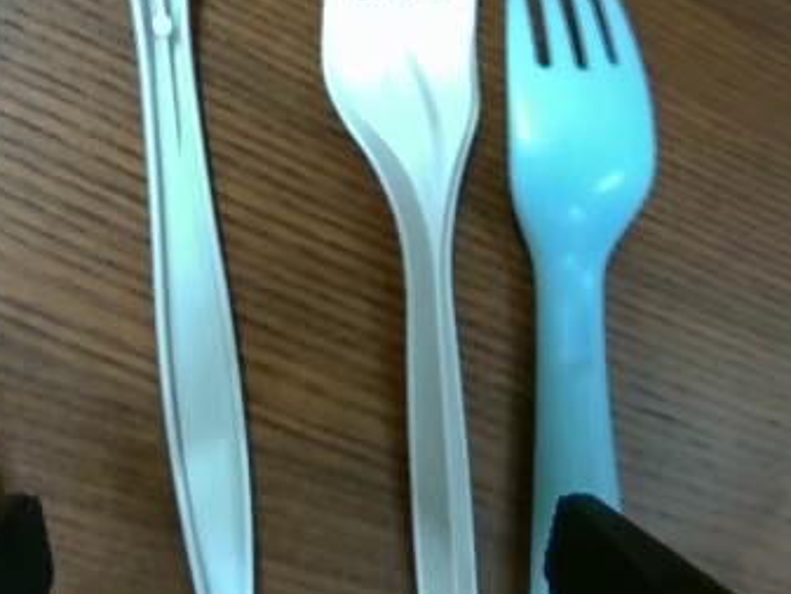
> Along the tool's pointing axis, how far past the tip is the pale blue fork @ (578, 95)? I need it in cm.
The pale blue fork @ (578, 95): 5.5 cm.
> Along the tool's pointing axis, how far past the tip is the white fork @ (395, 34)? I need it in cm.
The white fork @ (395, 34): 5.9 cm.
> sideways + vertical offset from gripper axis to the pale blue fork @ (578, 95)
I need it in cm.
Shift 4.6 cm right and 4.2 cm up.
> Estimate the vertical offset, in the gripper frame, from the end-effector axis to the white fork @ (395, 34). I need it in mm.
You'd move 51 mm up.
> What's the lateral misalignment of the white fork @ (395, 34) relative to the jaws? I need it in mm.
About 15 mm right.
